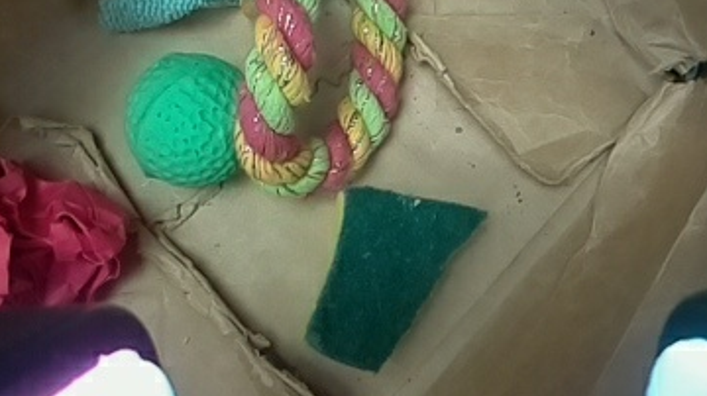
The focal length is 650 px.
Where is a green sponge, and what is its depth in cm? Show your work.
Position in the image: (397, 238)
Edge pixels: (372, 369), (415, 198)
Span in the image = √((415 − 372)² + (369 − 198)²) = 176 px
Real span ≈ 5.4 cm
Depth = focal length × real span ÷ span in the image = 650 × 5.4 ÷ 176 = 19.9 cm
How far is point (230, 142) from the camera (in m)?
0.195
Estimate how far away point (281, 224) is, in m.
0.226
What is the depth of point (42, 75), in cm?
21.8
